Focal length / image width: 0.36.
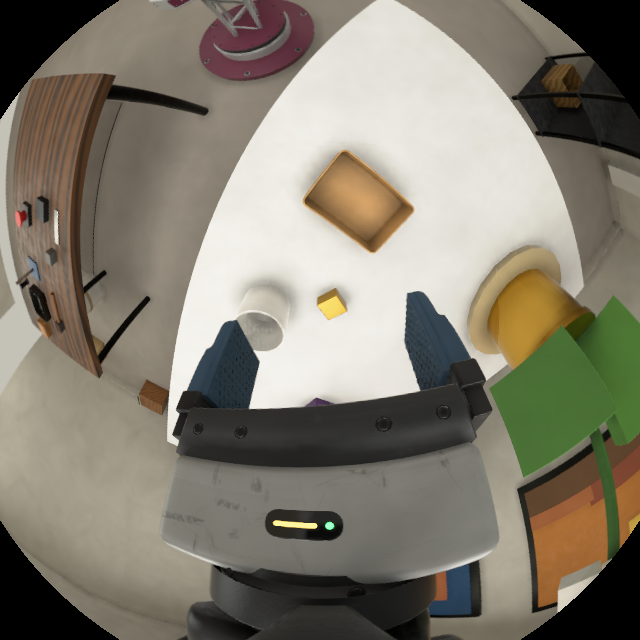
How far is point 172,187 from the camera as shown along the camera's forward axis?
0.921 meters

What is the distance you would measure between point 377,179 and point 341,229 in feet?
0.381

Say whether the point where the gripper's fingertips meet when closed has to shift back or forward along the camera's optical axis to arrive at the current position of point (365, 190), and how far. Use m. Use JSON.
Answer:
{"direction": "forward", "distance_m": 0.216}

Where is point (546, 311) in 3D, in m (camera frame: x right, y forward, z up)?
(0.481, 0.312, 0.018)

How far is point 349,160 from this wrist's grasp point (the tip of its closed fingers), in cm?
33.3

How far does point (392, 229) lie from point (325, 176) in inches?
5.74

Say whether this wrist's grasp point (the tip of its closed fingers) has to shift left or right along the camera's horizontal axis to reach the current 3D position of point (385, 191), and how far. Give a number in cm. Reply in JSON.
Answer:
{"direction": "right", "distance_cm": 11.3}

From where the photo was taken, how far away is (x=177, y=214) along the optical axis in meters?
1.025

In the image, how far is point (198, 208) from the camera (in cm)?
101.7

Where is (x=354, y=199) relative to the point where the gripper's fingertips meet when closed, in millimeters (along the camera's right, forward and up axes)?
(58, 228, 219)

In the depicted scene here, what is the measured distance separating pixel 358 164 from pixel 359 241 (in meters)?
0.137

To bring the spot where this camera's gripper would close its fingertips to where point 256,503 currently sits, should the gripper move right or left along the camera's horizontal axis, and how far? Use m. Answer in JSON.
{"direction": "left", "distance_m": 0.019}

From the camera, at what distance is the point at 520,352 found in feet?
1.195

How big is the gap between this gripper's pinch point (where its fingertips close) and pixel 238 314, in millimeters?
309

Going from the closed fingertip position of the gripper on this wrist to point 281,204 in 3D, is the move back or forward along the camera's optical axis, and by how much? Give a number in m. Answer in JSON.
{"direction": "forward", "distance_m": 0.237}

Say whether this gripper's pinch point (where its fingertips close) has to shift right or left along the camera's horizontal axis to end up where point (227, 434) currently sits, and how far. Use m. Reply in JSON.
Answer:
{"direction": "left", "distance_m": 0.032}

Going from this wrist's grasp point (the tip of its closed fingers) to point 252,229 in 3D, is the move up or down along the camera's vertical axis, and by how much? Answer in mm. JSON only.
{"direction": "up", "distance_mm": 179}

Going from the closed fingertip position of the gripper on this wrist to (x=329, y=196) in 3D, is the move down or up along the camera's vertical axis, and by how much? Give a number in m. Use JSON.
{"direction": "up", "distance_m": 0.222}

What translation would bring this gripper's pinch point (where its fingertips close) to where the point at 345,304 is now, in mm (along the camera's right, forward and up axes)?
(52, 355, 40)

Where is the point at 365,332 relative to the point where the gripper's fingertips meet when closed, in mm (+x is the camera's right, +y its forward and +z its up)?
(111, 426, -24)
